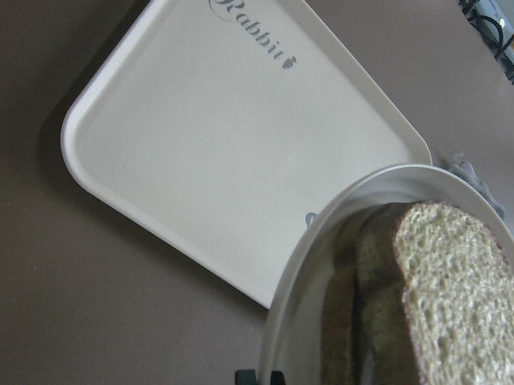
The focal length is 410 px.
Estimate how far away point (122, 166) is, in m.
0.256
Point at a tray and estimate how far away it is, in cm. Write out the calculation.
Pixel: (213, 137)
Edge pixels: (132, 26), (303, 217)
Span in the image = sqrt((303 - 132)**2 + (217 - 26)**2) = 256 px
Real span ~ 18.8 cm
Depth = focal length * real span / span in the image = 410 * 18.8 / 256 = 30.1 cm
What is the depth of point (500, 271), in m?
0.187
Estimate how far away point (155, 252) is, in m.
0.264
